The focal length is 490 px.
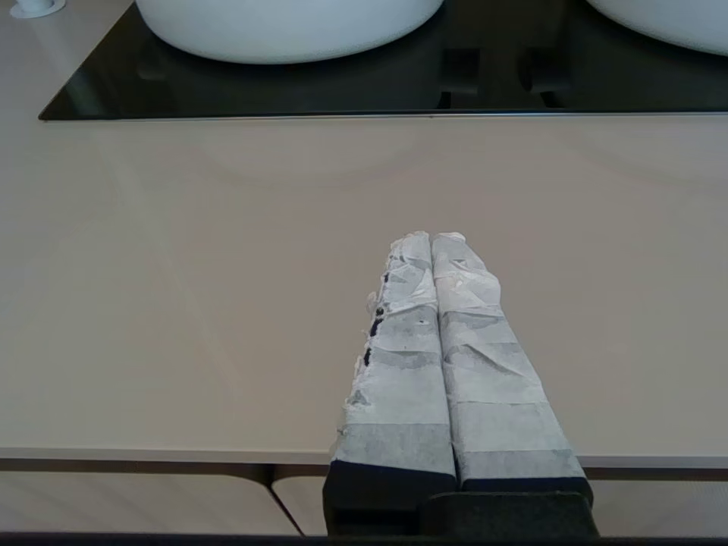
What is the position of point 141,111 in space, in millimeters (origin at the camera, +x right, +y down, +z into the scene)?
(-190, -138, 431)

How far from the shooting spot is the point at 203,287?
0.297m

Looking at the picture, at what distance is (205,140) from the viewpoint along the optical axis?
398 millimetres

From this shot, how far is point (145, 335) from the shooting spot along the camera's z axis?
0.911 ft

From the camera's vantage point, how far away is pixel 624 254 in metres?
0.296

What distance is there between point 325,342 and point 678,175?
0.284 metres

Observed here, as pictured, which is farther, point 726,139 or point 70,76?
point 70,76

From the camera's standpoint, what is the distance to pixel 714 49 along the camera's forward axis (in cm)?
42.0

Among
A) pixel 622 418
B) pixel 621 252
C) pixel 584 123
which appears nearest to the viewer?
pixel 622 418

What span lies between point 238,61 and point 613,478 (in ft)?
1.455

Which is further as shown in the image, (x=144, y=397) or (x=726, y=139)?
(x=726, y=139)

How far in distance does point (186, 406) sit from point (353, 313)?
0.319 feet

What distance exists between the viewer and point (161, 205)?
1.146ft

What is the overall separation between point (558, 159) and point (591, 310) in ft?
0.469

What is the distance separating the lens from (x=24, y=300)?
11.85 inches

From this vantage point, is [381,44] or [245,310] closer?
[245,310]

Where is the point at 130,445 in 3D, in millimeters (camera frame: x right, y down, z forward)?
(-110, 81, 235)

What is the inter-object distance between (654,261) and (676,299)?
30mm

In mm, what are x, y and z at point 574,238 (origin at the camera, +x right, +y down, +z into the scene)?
(134, -22, 307)

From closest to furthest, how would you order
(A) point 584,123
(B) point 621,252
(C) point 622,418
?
(C) point 622,418 → (B) point 621,252 → (A) point 584,123

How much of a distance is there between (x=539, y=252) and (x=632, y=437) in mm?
121

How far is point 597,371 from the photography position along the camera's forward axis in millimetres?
243

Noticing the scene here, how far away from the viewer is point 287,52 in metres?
0.447
